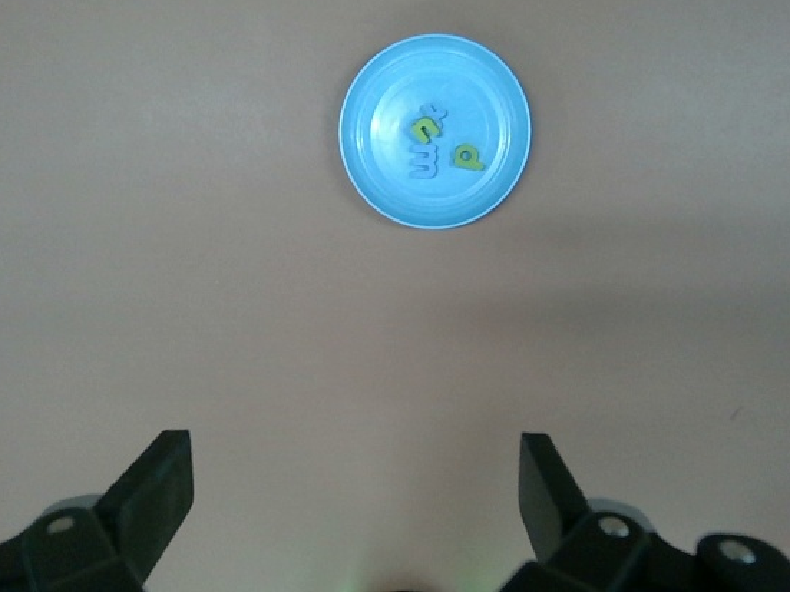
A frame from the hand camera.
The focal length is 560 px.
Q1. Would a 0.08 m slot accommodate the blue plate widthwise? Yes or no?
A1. no

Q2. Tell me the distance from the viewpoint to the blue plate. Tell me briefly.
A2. 0.591 m.

